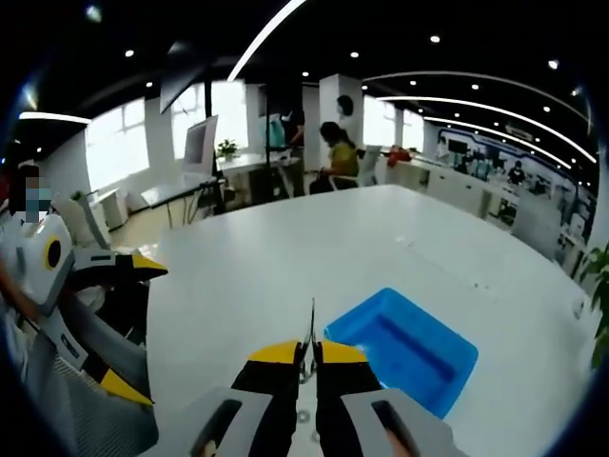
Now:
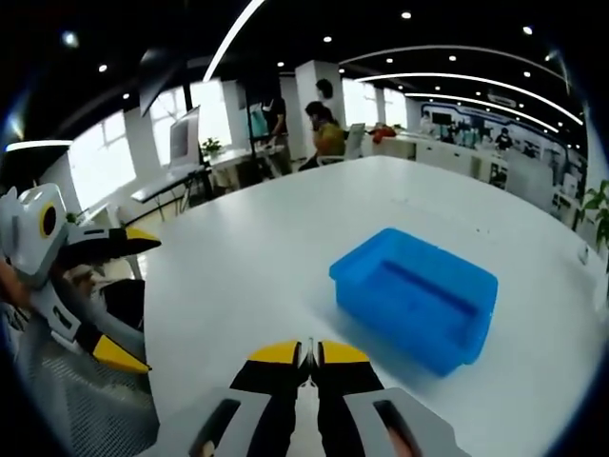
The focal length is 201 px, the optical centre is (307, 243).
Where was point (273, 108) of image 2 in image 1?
[292, 119]
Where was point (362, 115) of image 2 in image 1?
[379, 134]
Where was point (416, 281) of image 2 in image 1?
[404, 340]
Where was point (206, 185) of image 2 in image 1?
[216, 191]
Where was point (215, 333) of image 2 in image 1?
[214, 365]
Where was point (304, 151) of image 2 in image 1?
[319, 164]
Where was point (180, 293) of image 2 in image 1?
[182, 317]
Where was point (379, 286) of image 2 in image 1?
[369, 341]
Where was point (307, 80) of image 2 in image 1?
[330, 94]
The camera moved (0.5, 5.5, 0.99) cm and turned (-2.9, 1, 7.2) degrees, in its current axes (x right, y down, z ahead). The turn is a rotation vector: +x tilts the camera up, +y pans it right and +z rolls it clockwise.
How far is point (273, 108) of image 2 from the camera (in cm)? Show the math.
In image 1: (292, 119)
Lens distortion: too large to triangulate
Depth by eye ~ 205.1 cm
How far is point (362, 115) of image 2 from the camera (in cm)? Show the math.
In image 1: (379, 134)
Lens distortion: too large to triangulate
Depth by eye ~ 468.5 cm
